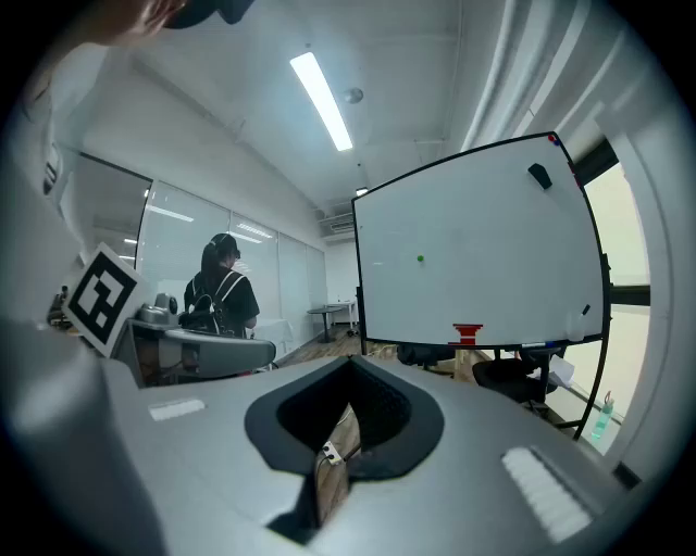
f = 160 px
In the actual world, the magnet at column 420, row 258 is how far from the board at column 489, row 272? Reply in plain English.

About 1.1ft apart.

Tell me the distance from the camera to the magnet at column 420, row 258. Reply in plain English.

Looks like 2.5ft.

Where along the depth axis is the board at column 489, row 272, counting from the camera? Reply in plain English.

About 1.9ft from the camera.

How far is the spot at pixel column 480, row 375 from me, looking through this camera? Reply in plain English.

Approximately 3.0ft.

